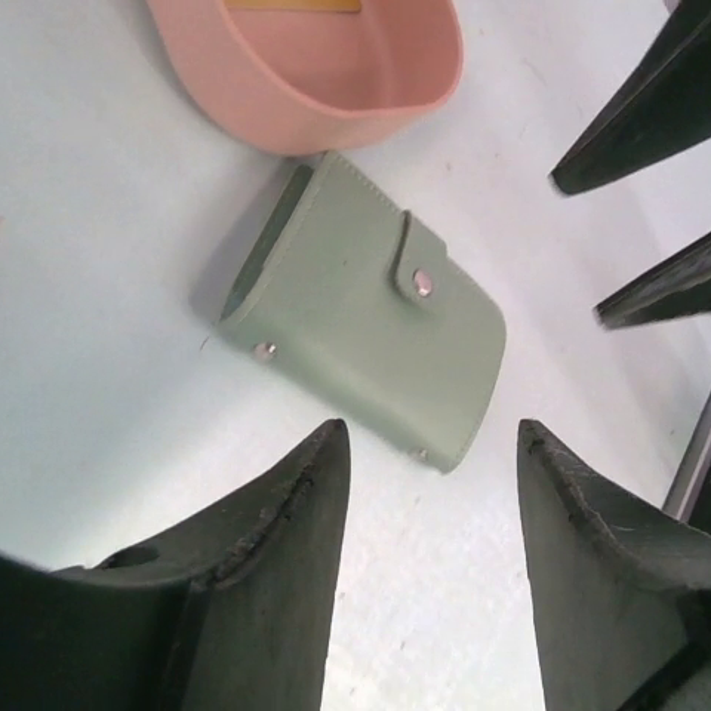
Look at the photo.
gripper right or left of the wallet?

Right

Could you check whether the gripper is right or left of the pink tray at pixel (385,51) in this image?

Right

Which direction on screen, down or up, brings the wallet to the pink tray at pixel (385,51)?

Up

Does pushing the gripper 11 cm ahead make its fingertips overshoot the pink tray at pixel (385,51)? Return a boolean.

False

